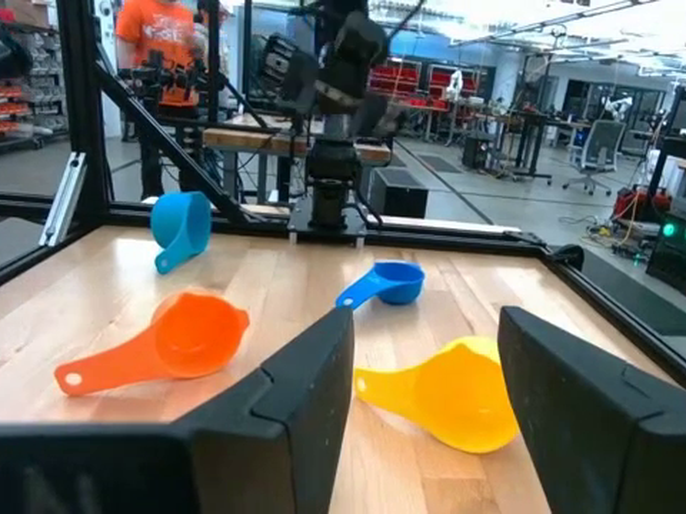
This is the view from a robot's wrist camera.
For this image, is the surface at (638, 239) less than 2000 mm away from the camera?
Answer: No.
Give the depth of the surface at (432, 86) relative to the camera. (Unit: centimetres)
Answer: Around 531.7 cm.
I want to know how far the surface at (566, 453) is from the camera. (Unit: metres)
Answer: Around 0.074 m.
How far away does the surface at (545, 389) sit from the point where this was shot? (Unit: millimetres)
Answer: Around 81 mm.
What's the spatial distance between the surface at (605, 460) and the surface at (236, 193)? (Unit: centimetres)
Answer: Around 217.8 cm.
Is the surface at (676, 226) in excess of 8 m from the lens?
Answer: No.
